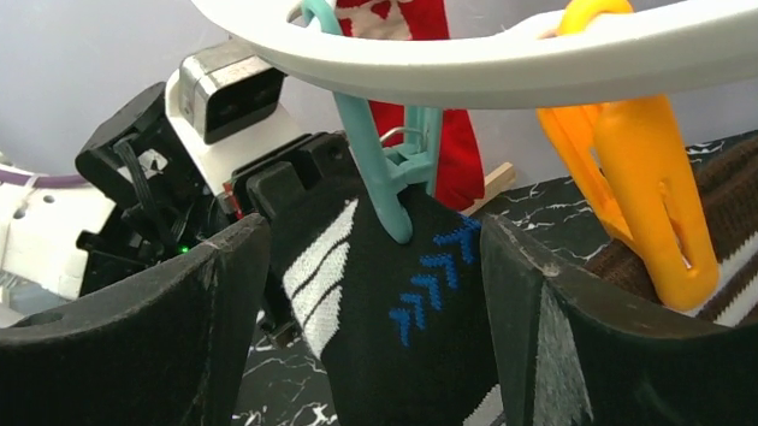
1. Is it true that the teal clip located at column 400, row 165 is closer to the camera than the red sock located at column 389, row 9?
yes
2. To drag the orange clip located at column 640, row 195 away from the red sock located at column 389, row 9, should I pull it rightward in the picture?
yes
3. A tray lid slides in from the camera's right side. Which is hidden first: the orange clip located at column 640, row 195 or the teal clip located at column 400, row 165?
the orange clip
4. In the OpenGL convention, where the camera looks down the negative z axis, which object has a z value nearer to zero, the orange clip located at column 640, row 195 or the red sock located at column 389, row 9?
the orange clip
5. If someone viewed this photo upside down, would the red sock located at column 389, row 9 look higher than the orange clip located at column 640, row 195 to them?
no
6. Suppose the gripper picks items starting from the bottom of the frame and working up. Which of the red sock located at column 389, row 9 or the orange clip located at column 640, row 195 does it pick first?
the orange clip
